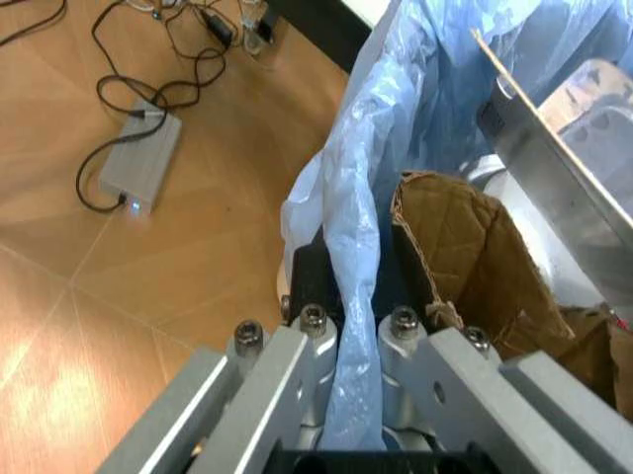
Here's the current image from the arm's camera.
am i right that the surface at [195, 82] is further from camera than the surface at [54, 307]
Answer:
yes
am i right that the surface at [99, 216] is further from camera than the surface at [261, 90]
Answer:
no
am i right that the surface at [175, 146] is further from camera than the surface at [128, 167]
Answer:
yes
